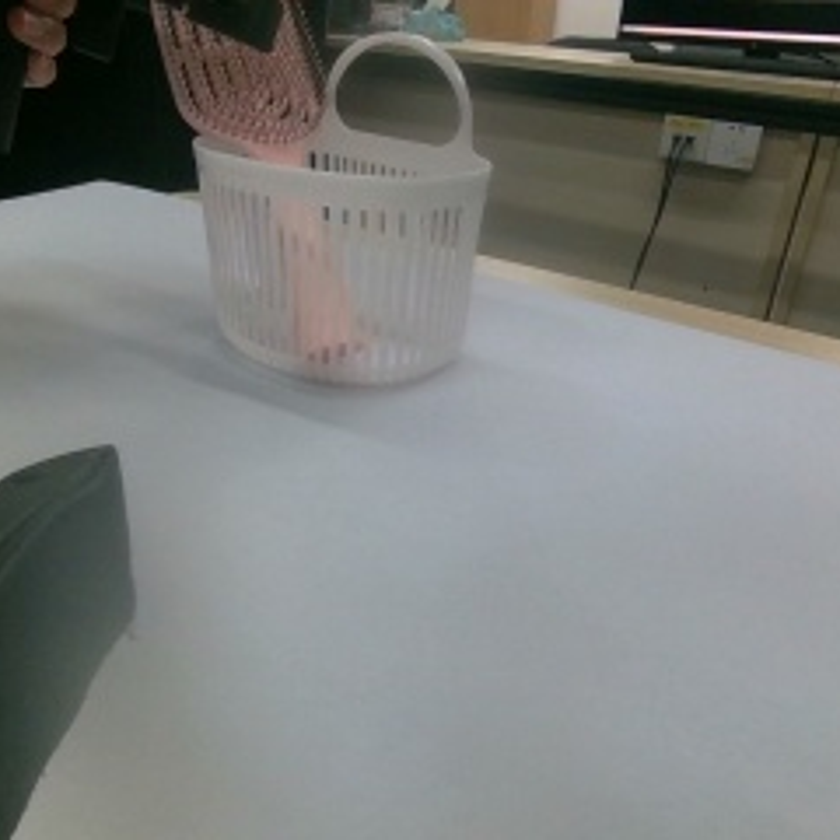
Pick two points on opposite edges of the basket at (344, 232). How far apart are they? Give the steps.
Actual size ≈ 12.3 cm
Opposite edges: (209, 229), (483, 196)
Apparent size = √((483 - 209)² + (229 - 196)²) = 276 px
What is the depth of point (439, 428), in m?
0.316
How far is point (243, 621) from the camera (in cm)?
21.5
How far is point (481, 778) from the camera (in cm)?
17.6
